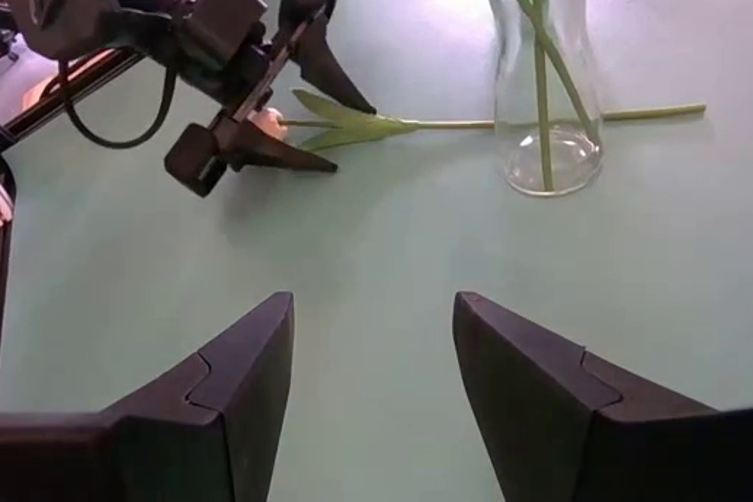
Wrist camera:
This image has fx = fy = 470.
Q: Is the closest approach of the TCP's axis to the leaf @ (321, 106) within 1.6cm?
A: no
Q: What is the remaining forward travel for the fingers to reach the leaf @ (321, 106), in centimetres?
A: 27.3cm
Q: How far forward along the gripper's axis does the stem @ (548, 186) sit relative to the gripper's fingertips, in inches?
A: 6.6in
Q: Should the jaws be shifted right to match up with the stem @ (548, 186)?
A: yes
